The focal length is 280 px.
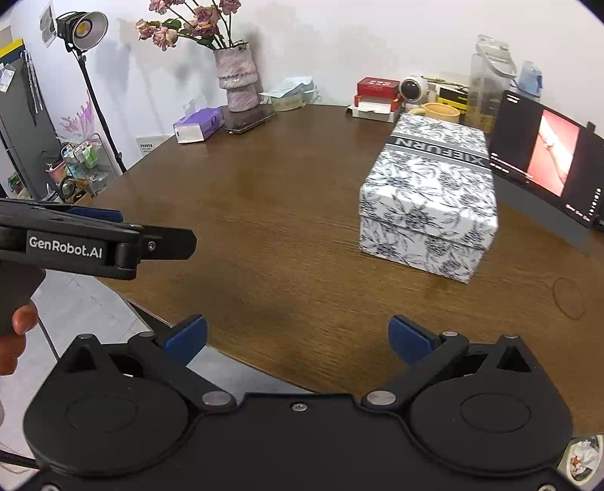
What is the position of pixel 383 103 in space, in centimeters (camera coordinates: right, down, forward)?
(22.2, -37.3, 64.0)

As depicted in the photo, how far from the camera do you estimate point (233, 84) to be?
2.510 feet

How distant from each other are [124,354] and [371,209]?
0.279 m

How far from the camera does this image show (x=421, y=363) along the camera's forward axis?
69 millimetres

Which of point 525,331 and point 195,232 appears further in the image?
point 195,232

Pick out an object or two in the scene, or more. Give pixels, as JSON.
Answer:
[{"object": "tablet", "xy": [547, 159]}]

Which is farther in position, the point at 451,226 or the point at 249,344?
the point at 249,344

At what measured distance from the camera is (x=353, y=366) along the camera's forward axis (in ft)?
0.865

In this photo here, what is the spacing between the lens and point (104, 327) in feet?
3.684

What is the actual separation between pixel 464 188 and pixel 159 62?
4.133 feet

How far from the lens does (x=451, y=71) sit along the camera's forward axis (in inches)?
22.42

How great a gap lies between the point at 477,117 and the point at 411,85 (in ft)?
0.633

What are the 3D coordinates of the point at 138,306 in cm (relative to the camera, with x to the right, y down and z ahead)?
(-22.7, 8.5, 34.9)

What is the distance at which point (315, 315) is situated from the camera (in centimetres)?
31.0

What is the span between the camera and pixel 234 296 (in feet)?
1.118

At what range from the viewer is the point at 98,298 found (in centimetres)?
125.7

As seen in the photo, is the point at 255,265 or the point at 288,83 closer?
the point at 255,265

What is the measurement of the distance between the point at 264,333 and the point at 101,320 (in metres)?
1.327
